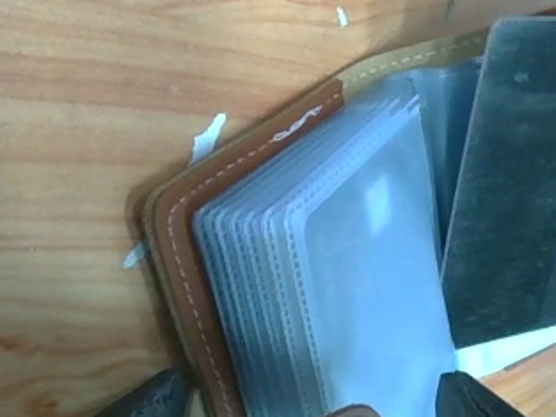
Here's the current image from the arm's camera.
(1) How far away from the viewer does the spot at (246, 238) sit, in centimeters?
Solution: 13.2 centimeters or so.
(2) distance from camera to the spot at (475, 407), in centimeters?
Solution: That's 11.7 centimeters.
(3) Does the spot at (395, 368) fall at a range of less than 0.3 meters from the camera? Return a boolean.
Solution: True
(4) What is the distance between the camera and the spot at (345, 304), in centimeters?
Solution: I'd say 14.5 centimeters.
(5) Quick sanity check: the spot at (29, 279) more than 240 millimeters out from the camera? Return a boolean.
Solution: False
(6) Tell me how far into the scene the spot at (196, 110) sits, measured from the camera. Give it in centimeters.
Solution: 14.2 centimeters.
